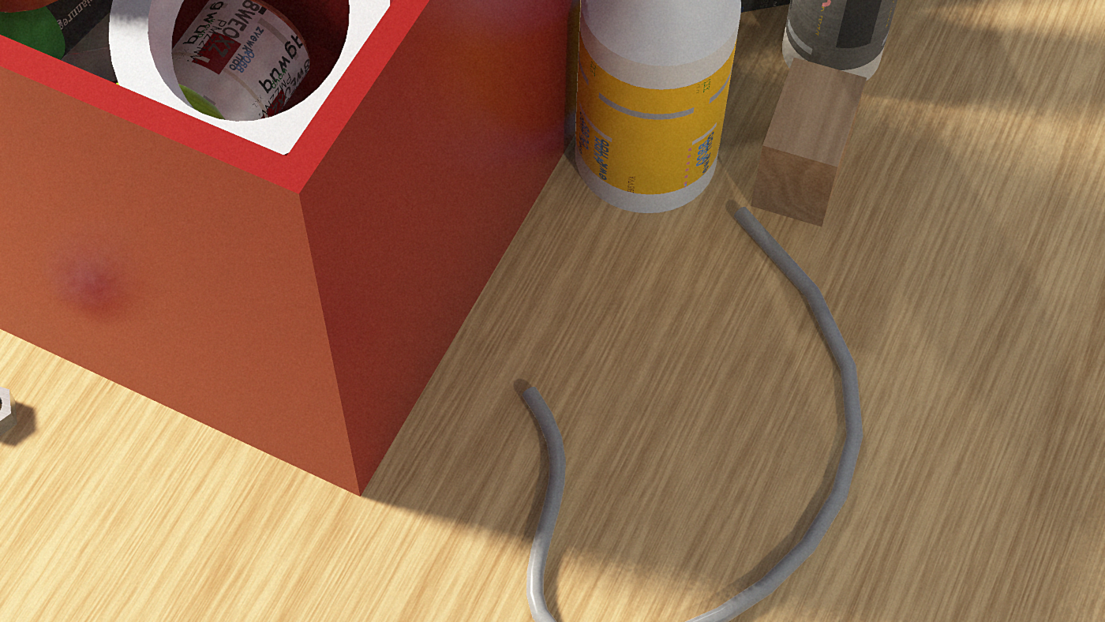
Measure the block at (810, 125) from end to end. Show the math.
Real size ≈ 6.7 cm
Edges: (784, 216), (828, 67)
Size in the image = √((828 - 784)² + (216 - 67)²) = 155 px
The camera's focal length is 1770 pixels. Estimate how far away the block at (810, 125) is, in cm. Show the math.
Depth = focal length × real size / size in the image = 1770 × 6.7 / 155 = 76.5 cm
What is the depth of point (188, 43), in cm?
76.0
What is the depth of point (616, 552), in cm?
70.3
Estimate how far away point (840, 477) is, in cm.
71.3
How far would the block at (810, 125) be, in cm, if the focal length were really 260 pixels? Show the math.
Depth = focal length × real size / size in the image = 260 × 6.7 / 155 = 11.2 cm
